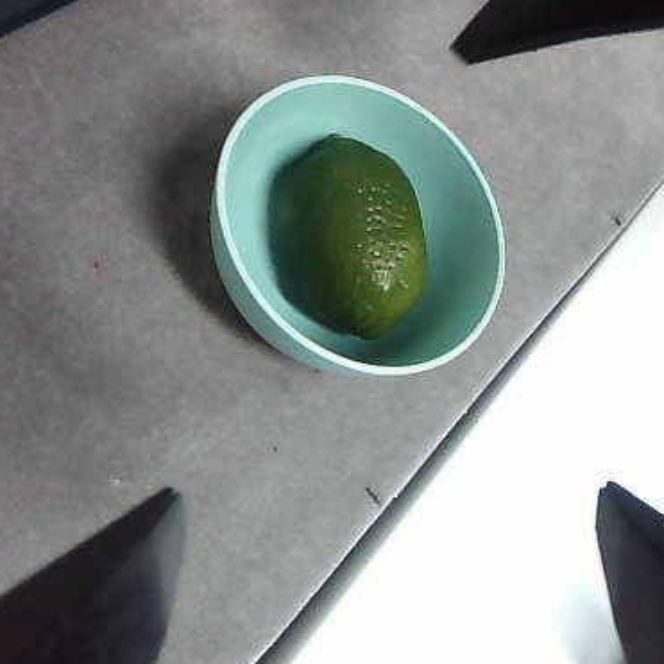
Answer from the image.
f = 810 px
Which way is the avocado at [348, 233] from the fingertips, left or right, and how far?
left: 18 millimeters
Right or left: which way to slide the gripper toward the bowl at [256, 151]?
left
Forward gap along the approach axis between gripper tips and the bowl at [256, 151]?
216 millimeters
Can you tell how far the avocado at [348, 233] is from the camera?
301 millimeters
vertical gripper-frame offset to the bowl at [256, 151]?
up: 19 millimeters
